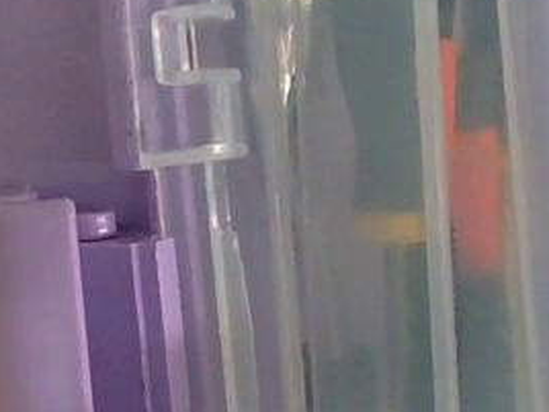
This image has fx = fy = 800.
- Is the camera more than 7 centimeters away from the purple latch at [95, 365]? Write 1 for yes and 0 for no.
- 1
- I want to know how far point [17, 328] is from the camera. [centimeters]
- 10.4 centimeters
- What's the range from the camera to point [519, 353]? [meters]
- 0.106 meters
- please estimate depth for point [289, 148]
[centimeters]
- 10.9 centimeters
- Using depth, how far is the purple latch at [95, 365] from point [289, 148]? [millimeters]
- 39 millimeters
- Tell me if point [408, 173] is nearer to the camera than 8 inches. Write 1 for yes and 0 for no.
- 1
